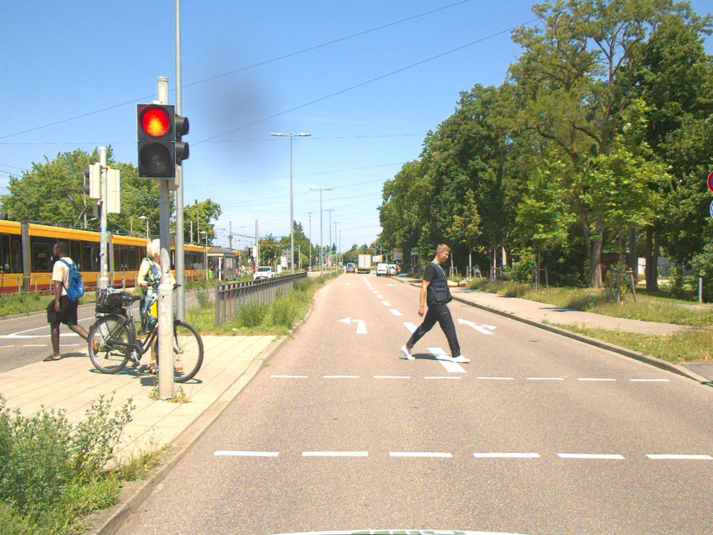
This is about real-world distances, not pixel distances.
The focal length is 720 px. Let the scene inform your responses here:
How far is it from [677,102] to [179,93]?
93.3ft

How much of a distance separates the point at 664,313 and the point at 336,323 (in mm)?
8473

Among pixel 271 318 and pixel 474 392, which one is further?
pixel 271 318

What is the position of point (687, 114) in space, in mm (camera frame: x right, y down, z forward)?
(16800, -7386, 36166)

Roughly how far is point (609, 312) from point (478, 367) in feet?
37.0

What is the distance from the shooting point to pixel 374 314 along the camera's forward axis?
22.2 meters

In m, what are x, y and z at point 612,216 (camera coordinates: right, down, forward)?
(7.58, -1.43, 21.16)

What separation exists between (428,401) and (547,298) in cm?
2021

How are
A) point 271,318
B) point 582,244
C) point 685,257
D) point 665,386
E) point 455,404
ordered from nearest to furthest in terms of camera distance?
point 455,404
point 665,386
point 271,318
point 685,257
point 582,244

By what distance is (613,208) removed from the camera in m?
21.0

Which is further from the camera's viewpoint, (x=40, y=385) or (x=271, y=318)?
(x=271, y=318)

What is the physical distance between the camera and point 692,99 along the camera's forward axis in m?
36.1

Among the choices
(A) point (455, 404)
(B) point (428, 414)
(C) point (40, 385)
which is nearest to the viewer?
(B) point (428, 414)

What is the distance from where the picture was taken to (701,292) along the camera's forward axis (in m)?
25.2

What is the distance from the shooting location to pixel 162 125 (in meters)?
7.56

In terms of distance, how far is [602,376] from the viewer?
10.0 metres

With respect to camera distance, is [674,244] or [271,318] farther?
[674,244]

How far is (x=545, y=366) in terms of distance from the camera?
10948mm

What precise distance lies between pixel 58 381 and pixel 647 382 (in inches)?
296

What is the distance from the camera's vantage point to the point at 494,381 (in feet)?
30.9

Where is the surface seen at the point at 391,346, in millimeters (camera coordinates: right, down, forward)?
(673, 1413, 13596)

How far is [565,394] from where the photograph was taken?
8.57 m

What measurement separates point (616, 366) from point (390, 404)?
4.69 m
